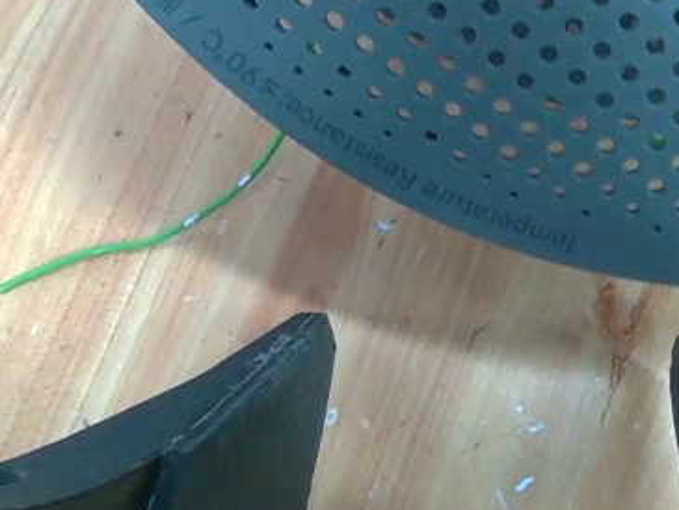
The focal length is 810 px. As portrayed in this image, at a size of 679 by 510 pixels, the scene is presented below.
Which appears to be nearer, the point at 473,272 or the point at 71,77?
the point at 473,272

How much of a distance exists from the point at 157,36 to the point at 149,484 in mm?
126

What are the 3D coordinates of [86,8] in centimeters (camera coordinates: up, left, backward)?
(5.4, 5.4, -18.9)

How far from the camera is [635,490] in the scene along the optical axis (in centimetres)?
15.0

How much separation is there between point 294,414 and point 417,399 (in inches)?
1.41

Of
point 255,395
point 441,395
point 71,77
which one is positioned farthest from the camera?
point 71,77

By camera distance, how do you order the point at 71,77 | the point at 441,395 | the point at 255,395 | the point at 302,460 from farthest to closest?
the point at 71,77
the point at 441,395
the point at 302,460
the point at 255,395

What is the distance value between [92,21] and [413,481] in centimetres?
12.0

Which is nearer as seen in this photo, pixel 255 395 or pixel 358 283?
pixel 255 395

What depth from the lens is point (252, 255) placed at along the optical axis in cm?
17.1

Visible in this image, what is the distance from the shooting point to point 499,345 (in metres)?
0.16

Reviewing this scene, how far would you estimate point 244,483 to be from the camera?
109 millimetres

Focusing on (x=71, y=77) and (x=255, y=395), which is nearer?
(x=255, y=395)

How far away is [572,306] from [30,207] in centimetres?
11.3

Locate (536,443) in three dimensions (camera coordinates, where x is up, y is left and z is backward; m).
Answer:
(-0.037, -0.039, -0.155)

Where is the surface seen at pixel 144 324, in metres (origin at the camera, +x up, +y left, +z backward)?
(-0.014, 0.038, -0.171)

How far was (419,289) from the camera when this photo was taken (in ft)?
0.54

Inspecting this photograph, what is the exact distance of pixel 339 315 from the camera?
166 mm

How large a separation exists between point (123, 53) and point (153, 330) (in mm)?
61

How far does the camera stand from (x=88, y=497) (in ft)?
0.24

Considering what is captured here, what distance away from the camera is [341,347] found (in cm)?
16.5

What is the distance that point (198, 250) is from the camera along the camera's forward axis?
173 millimetres

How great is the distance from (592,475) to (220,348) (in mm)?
78
